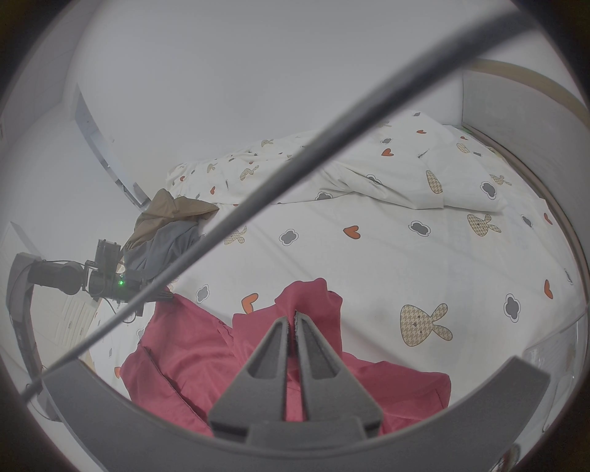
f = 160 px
<question>Can you tell how far the spot at <185, 233> is from the camera?
[A] 18 inches [B] 36 inches</question>
<answer>[A] 18 inches</answer>
<question>Can you tell how far the spot at <415, 229> is from the camera?
[A] 11 inches [B] 23 inches [C] 108 inches [D] 50 inches</question>
<answer>[A] 11 inches</answer>
<question>Which is closest to the camera between the spot at <181, 328> and the spot at <180, 180>?
[A] the spot at <181, 328> [B] the spot at <180, 180></question>
<answer>[A] the spot at <181, 328></answer>
<question>distance from camera to the spot at <345, 92>?
[A] 23 inches [B] 35 inches [C] 15 inches [D] 53 inches</question>
<answer>[A] 23 inches</answer>
<question>depth of the spot at <199, 304>
[A] 2 inches [B] 4 inches [C] 7 inches [D] 13 inches</question>
<answer>[D] 13 inches</answer>
